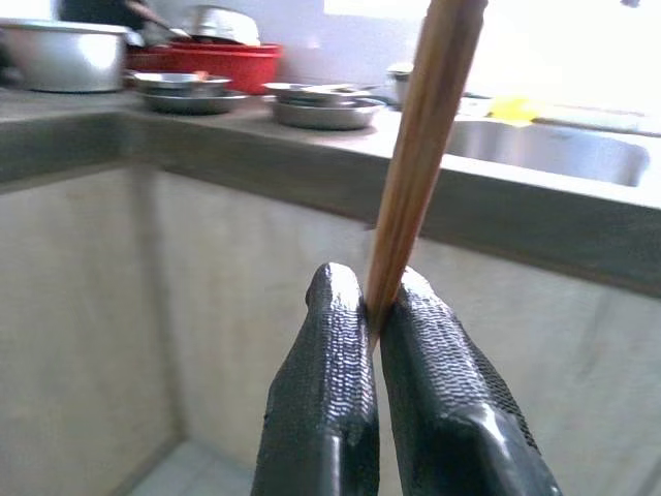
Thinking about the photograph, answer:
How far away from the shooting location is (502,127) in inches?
32.75

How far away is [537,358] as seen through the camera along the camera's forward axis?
477 mm

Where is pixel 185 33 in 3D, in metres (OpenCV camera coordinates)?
(-0.312, -0.444, 0.891)

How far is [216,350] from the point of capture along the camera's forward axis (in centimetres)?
81.0

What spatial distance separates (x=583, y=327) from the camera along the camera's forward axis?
43.9 cm

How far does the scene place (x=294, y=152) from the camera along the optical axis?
51.8 cm

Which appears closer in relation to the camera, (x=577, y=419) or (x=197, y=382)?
(x=577, y=419)

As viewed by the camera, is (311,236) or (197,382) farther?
(197,382)

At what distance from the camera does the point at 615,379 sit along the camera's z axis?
443mm

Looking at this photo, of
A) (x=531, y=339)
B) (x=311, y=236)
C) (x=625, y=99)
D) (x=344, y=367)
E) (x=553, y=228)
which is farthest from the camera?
(x=625, y=99)

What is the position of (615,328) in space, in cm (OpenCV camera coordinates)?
(28.8, 8.8, 42.4)

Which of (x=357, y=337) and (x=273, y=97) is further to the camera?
(x=273, y=97)

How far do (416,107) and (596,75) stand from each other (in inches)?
36.82

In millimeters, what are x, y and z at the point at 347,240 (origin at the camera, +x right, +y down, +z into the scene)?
(21, -2, 547)

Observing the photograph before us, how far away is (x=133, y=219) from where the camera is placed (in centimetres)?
71.7

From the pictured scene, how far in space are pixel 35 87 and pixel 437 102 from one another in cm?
99.0

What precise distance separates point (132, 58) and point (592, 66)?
37.35 inches

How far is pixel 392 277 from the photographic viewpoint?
0.076 meters

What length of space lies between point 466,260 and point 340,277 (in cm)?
41.7

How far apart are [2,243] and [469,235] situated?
0.596m

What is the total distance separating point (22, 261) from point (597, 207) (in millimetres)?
706

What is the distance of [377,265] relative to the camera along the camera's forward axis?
0.076 m

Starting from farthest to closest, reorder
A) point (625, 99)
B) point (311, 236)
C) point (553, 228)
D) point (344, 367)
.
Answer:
point (625, 99) → point (311, 236) → point (553, 228) → point (344, 367)
